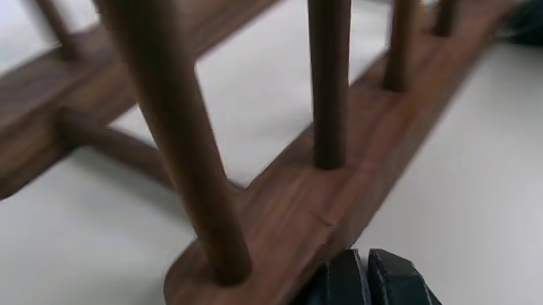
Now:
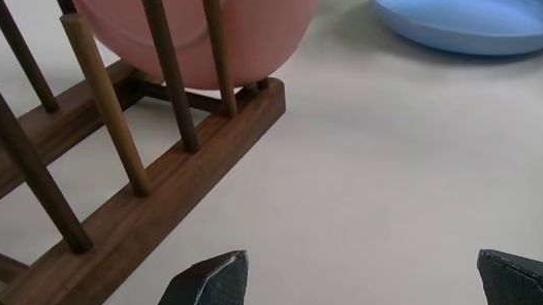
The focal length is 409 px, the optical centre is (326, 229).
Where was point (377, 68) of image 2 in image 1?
out of view
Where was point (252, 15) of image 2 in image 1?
out of view
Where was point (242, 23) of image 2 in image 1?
out of view
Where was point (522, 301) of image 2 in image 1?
on the gripper
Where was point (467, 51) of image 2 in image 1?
out of view
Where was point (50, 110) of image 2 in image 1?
out of view
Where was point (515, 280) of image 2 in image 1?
on the gripper
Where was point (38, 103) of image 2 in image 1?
out of view
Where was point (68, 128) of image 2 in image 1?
out of view
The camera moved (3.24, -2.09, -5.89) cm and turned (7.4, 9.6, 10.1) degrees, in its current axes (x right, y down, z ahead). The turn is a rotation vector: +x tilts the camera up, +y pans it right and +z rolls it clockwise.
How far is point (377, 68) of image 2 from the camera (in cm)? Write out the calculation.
Same point in image 1: out of view, so can't triangulate
Estimated depth ≈ 31.5 cm
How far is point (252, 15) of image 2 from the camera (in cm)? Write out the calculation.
Same point in image 1: out of view, so can't triangulate
Estimated depth ≈ 19.8 cm
